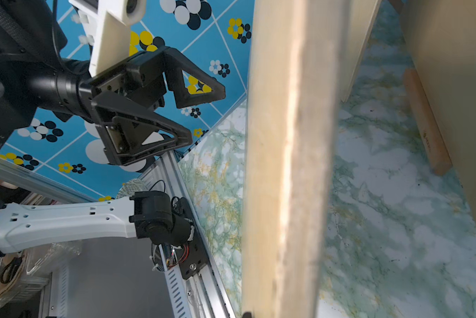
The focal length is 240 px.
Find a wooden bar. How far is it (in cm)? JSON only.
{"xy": [426, 123], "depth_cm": 38.6}
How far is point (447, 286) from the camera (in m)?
0.32
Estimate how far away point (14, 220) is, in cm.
38.1
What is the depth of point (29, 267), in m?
0.69
